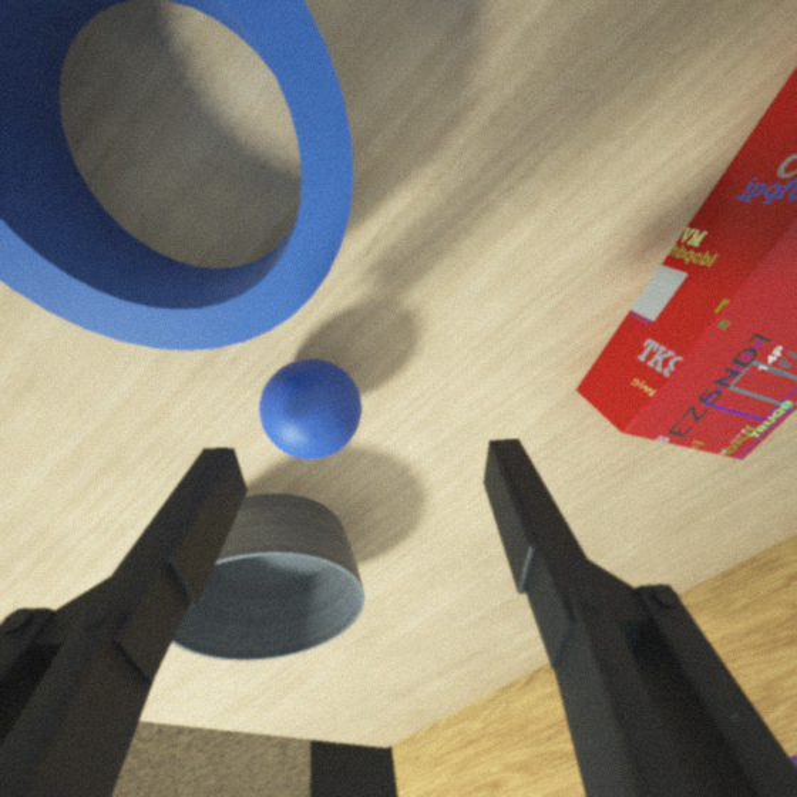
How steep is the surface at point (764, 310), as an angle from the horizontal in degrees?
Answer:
0 deg
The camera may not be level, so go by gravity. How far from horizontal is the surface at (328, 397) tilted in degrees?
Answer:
49 deg
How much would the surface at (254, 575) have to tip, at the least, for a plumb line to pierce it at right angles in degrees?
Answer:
1 deg
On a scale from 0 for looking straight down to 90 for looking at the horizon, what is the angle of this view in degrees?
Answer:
35 deg
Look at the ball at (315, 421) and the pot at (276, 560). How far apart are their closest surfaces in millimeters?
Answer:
51 millimeters
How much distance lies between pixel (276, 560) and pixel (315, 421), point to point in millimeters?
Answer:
156 millimeters
